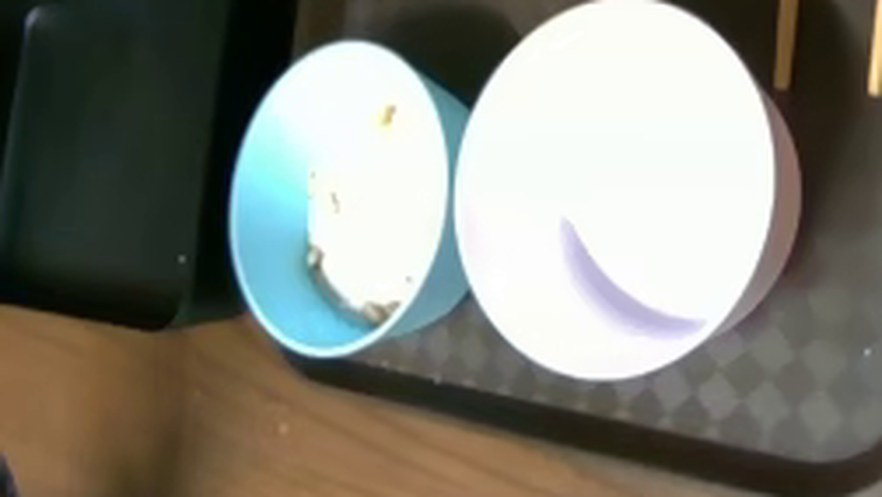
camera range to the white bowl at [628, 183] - 39.3 cm.
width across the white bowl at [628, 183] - 11.7 cm.
